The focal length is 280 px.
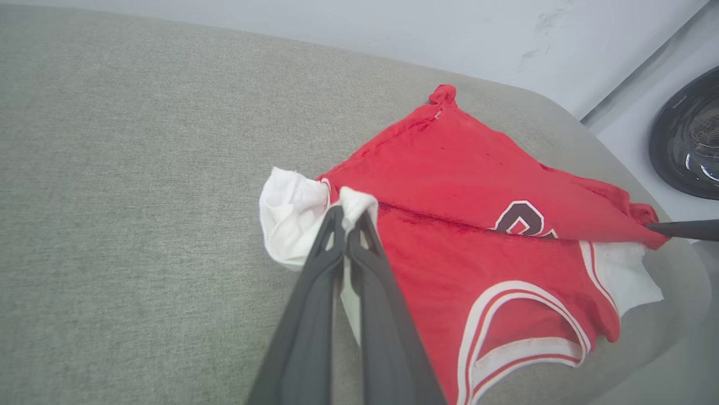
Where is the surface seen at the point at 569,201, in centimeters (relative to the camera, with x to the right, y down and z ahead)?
(23.7, 1.0, 30.2)

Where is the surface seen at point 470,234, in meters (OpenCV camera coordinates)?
(0.106, 0.041, 0.259)

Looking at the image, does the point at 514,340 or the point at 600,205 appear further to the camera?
the point at 600,205

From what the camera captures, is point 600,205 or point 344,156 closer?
point 344,156

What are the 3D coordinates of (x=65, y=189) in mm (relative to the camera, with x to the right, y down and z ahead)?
(-197, -1, 176)

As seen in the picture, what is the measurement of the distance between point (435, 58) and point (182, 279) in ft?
2.47

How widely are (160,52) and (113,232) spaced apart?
22.7 cm

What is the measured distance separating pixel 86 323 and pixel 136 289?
0.03 meters

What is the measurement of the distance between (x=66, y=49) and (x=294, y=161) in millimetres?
264

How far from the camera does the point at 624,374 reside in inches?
9.56

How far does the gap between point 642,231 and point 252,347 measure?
1.379 ft

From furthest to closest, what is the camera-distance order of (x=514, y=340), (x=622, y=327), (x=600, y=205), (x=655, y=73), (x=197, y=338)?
(x=655, y=73), (x=600, y=205), (x=622, y=327), (x=514, y=340), (x=197, y=338)

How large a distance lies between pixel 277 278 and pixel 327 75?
10.72 inches

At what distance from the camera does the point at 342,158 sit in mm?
267

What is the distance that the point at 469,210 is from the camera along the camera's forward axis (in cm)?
26.2

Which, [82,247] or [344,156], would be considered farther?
[344,156]

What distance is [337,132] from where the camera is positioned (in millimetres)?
288

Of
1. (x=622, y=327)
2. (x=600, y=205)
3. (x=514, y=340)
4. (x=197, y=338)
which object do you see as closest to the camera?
(x=197, y=338)

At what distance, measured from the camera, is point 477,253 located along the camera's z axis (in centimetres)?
24.6

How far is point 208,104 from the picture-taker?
0.850 feet

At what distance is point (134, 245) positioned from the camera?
170 mm

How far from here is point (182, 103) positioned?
251mm

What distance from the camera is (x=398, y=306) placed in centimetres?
6.4
